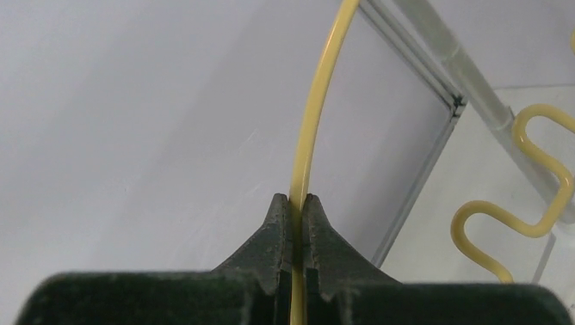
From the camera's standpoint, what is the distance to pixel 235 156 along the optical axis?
626 mm

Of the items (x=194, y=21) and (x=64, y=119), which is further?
(x=194, y=21)

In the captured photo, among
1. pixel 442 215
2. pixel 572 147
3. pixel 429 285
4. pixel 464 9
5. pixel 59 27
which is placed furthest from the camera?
pixel 442 215

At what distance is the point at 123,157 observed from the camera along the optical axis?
0.550 m

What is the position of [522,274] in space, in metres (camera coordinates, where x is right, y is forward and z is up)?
(0.324, 0.497, -0.155)

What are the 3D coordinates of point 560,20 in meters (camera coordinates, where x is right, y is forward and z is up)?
(0.382, 0.496, 0.199)

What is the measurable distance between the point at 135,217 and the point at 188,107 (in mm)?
186

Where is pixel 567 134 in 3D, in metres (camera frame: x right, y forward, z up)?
(0.434, 0.551, 0.043)

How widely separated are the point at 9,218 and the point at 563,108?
0.832m

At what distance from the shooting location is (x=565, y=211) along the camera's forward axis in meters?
0.432

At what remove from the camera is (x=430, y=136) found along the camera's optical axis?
32.20 inches

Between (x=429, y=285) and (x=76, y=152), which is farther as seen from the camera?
(x=76, y=152)

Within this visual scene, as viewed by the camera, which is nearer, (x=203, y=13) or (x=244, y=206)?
(x=203, y=13)

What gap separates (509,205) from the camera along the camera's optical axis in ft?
1.851

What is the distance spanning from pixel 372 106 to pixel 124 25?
0.458 meters

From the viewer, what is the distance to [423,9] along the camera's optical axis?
0.274 meters

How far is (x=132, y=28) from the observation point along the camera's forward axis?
1.739 ft

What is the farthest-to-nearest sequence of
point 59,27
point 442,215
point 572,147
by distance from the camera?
point 442,215 → point 572,147 → point 59,27

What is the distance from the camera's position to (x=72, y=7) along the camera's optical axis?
1.624 feet

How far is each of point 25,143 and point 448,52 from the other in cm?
51.7

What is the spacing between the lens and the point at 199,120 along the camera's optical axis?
1.938ft

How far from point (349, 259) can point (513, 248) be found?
0.551m

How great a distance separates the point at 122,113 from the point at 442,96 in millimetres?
648
